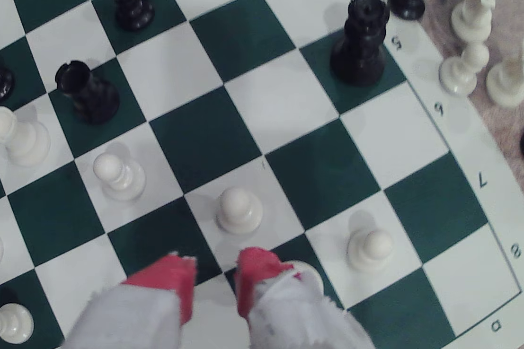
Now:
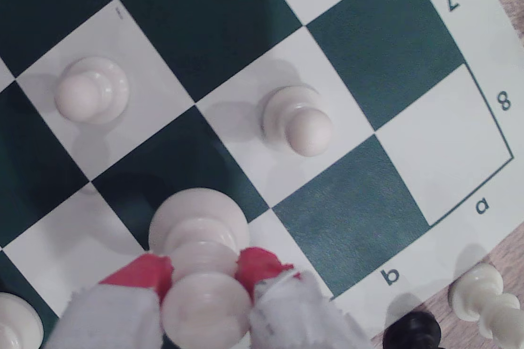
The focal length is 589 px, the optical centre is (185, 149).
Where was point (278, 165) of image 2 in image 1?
[354, 281]
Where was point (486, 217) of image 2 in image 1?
[498, 334]
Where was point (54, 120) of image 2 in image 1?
[207, 227]
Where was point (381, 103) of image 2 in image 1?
[428, 245]
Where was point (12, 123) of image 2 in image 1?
[174, 224]
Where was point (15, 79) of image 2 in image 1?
[183, 195]
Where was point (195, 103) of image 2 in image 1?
[305, 231]
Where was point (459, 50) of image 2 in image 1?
[484, 214]
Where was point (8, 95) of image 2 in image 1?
[175, 205]
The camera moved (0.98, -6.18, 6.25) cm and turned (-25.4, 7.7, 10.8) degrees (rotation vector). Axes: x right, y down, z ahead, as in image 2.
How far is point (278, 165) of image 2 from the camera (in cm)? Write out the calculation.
Match in image 1: (354, 281)
Lens distortion: too large to triangulate
Estimated depth ≈ 16.1 cm
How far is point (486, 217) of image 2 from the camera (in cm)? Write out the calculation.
Match in image 1: (498, 334)
Lens distortion: too large to triangulate
Estimated depth ≈ 16.2 cm
